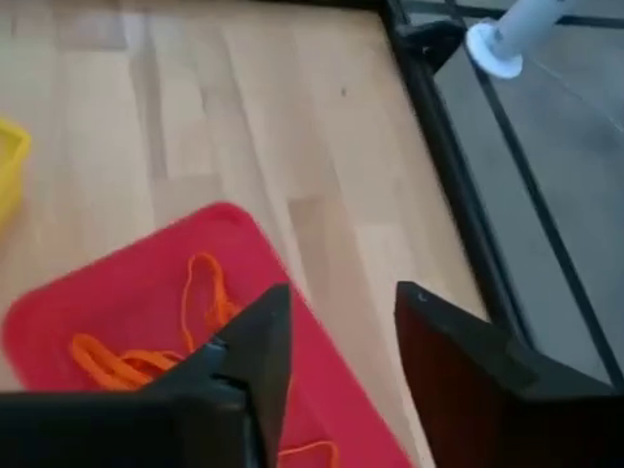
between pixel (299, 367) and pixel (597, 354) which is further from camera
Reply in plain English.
pixel (597, 354)
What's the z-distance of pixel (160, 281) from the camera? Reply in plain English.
About 26.2 cm from the camera.
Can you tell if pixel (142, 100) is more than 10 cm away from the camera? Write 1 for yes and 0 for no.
1
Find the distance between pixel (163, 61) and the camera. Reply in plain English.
About 31.8 cm from the camera.
